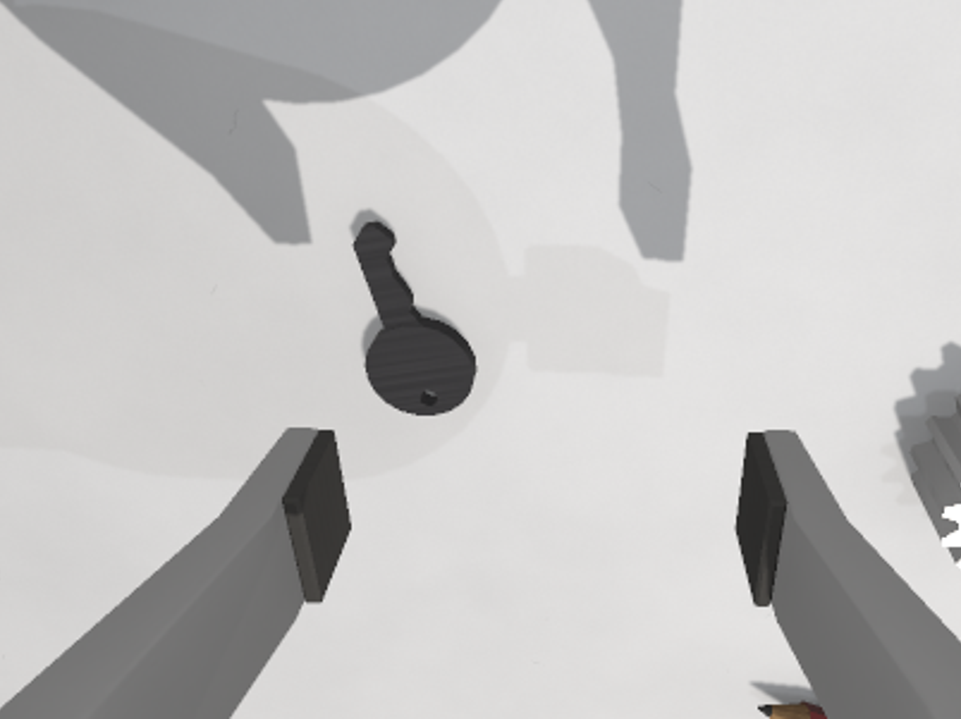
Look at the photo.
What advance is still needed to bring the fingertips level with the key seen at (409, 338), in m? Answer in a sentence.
Along the tool axis, the key seen at (409, 338) sits beyond the tool tip by 0.040 metres.

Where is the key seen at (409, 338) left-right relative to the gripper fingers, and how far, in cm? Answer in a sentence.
Relative to the jaws, the side-to-side position of the key seen at (409, 338) is 2.9 centimetres left.

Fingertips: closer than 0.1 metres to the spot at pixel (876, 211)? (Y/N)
Y

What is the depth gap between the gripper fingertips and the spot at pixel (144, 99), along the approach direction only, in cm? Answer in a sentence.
Moving straight along its axis, the tool tip reaches the level of the spot at pixel (144, 99) after 4.4 centimetres.

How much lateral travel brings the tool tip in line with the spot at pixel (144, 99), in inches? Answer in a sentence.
The side-to-side move that centers the gripper on the spot at pixel (144, 99) is 2.9 inches left.

